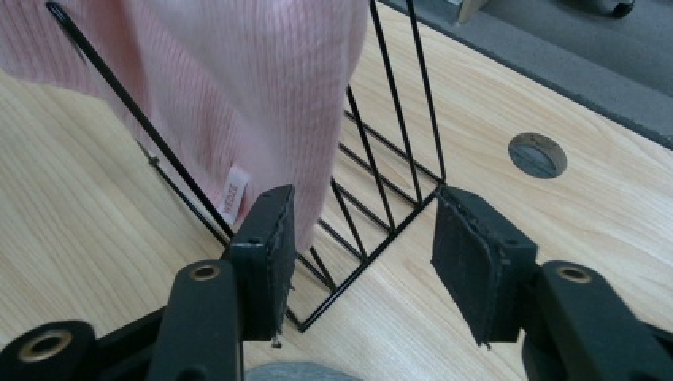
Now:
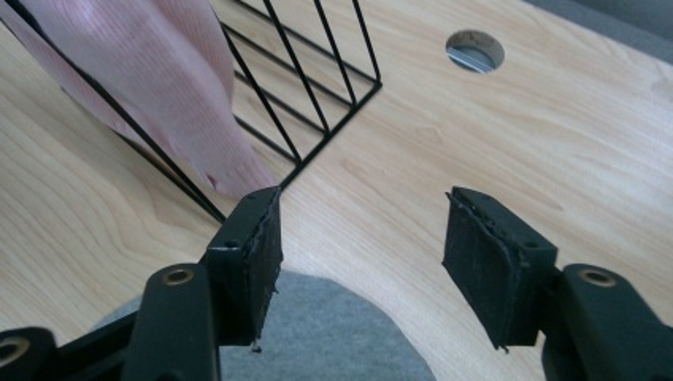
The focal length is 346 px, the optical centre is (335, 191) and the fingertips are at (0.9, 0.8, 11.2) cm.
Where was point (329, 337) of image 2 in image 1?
out of view
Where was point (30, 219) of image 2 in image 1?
[110, 289]
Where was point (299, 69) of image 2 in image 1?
[373, 166]
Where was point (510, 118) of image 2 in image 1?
[573, 230]
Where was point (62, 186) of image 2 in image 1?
[141, 259]
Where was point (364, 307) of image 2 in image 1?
out of view
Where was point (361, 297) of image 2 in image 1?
out of view
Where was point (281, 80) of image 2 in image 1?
[356, 176]
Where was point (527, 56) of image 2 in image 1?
[590, 164]
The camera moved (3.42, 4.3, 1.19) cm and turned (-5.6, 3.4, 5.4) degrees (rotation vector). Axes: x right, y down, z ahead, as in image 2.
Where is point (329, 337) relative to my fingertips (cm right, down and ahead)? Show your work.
Match in image 1: out of view, so can't triangulate
Estimated depth ~ 19.1 cm
Right of the camera = (x - centre x) * depth / focal length = (329 - 335) * 19.1 / 346 = -0.3 cm
Down from the camera = (y - centre y) * depth / focal length = (337 - 191) * 19.1 / 346 = 8.1 cm
From the fingertips = (right, down, depth) - fingertips = (-0.3, 8.1, 19.1) - (0.9, 0.8, 11.2) = (-1.2, 7.3, 7.9) cm
Between the fingers? no
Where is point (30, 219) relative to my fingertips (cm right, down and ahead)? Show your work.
Match in image 1: (110, 289)
Lens distortion: small
Corrected for the turn = (110, 289) rotated by (5.6, -3.4, -5.4) degrees = (95, 278)
Shift in x = 95 - 30 = 65 px
Pixels from centre = 95 - 335 = -240 px
Depth = (focal length * move right - pixels from centre * move ahead) / shift = (346 * 3.42 - (-240) * 1.19) / 65 = (1183.32 - (-285.6)) / 65 = 1468.92 / 65 = 22.6 cm
Right of the camera ~ -20.1 cm
Down from the camera ~ 1.9 cm
From the fingertips = (right, down, depth) - fingertips = (-20.1, 1.9, 22.6) - (0.9, 0.8, 11.2) = (-21.0, 1.1, 11.4) cm
Between the fingers? no
